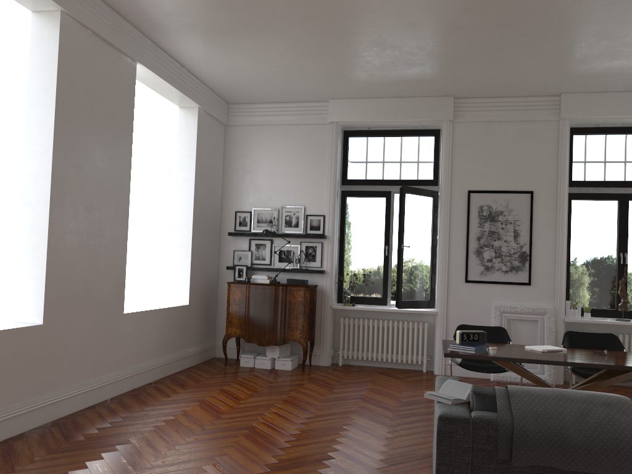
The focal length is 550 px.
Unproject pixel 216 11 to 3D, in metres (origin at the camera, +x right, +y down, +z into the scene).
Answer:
(-1.00, -2.39, 5.50)

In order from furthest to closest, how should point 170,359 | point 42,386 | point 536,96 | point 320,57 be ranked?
point 536,96, point 170,359, point 320,57, point 42,386

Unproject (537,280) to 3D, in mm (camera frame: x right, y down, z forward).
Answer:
(3080, 439, 7616)

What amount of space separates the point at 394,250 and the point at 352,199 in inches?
125

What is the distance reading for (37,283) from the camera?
4.78m

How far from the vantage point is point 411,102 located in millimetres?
7933

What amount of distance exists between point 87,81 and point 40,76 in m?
0.48

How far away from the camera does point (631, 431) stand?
2.99 m

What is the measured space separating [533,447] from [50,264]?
4085 mm

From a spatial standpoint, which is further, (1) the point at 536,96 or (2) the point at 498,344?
(1) the point at 536,96

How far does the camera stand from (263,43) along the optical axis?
246 inches

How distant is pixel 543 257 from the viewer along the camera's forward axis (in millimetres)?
7610

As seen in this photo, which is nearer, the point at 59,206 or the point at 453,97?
the point at 59,206

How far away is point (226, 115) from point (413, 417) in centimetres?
543

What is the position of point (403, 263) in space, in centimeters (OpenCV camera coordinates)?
(124, 20, 778)

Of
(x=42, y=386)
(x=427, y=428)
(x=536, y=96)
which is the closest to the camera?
(x=42, y=386)

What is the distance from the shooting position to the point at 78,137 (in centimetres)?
515

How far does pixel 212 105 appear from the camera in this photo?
8045mm

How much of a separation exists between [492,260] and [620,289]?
1.74m

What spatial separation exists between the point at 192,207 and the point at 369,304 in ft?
9.83

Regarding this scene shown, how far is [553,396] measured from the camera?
3.20 m

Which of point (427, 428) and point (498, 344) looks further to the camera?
point (498, 344)

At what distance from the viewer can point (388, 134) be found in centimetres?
839
